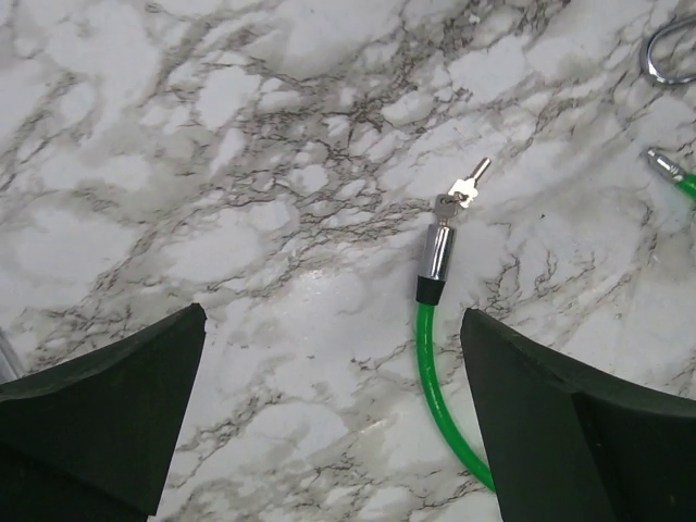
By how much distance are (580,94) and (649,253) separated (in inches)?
5.11

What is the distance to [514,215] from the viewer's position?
12.64 inches

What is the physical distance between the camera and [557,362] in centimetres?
9.5

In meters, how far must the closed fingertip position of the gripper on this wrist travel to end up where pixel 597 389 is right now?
0.09

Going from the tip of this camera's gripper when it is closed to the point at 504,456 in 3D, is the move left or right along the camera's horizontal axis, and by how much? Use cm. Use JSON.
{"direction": "right", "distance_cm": 4.6}

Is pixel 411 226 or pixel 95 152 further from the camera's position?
pixel 95 152

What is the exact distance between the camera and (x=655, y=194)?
31.2 centimetres

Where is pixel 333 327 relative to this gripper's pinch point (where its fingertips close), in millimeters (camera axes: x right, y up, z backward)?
(-7, -29, -184)

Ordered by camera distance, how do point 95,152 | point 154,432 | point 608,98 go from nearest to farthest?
point 154,432, point 608,98, point 95,152

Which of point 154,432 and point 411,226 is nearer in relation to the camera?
point 154,432

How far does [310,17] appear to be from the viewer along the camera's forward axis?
0.33 meters

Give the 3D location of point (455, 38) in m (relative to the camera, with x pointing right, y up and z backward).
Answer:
(0.080, 0.174, -0.323)

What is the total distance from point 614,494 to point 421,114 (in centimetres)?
30.2

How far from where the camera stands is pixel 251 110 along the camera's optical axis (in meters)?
0.34

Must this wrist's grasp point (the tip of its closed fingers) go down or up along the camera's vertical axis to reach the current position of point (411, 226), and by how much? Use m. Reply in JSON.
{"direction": "up", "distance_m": 0.049}

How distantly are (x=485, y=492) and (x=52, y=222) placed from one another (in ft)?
1.35

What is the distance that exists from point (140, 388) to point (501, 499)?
9.7 cm

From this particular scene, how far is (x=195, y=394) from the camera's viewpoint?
34.4 cm

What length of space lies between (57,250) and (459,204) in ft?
1.09

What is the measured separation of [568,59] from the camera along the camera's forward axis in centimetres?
31.6

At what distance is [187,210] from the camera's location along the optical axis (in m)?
0.34

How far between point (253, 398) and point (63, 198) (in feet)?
0.75

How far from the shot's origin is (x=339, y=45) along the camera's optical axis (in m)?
0.33

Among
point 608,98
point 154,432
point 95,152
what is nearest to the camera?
point 154,432

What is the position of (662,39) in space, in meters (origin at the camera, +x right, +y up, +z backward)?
(0.229, 0.167, -0.310)

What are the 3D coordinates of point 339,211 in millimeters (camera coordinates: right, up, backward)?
(-9, 43, -332)
